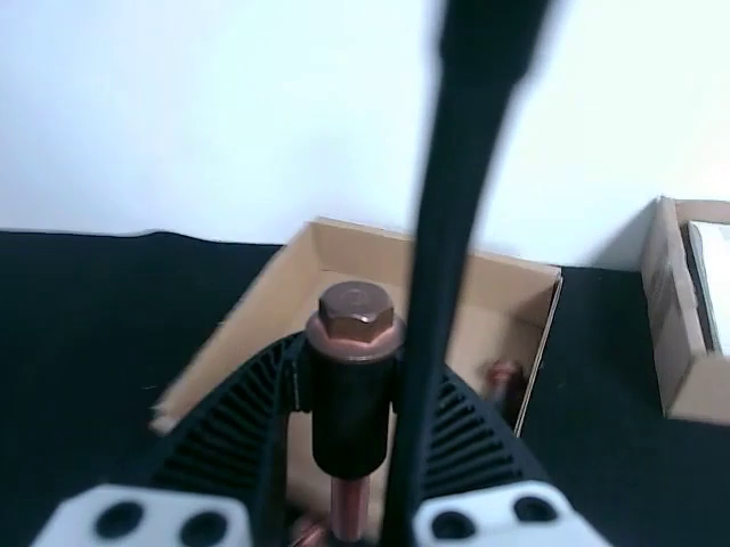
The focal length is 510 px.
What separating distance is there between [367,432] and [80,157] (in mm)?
334

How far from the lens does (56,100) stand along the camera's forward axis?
32.6cm

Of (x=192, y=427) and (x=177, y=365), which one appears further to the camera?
(x=177, y=365)

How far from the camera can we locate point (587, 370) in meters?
0.274

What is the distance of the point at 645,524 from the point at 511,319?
0.115 m

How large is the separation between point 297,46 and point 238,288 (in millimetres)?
162

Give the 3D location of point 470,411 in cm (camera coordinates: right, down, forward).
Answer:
(1.7, 2.6, 9.8)

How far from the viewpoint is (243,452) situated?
0.289 ft

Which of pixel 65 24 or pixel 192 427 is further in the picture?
pixel 65 24

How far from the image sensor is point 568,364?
27.9cm

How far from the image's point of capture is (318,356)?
0.366 feet

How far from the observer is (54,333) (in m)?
0.346

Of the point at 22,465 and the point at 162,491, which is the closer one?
the point at 162,491

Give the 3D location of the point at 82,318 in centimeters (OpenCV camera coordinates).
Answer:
(-20.4, 3.1, 35.4)

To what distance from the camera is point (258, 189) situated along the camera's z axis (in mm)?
351

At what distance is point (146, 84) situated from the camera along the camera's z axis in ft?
1.008

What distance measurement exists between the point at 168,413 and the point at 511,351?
0.563 feet
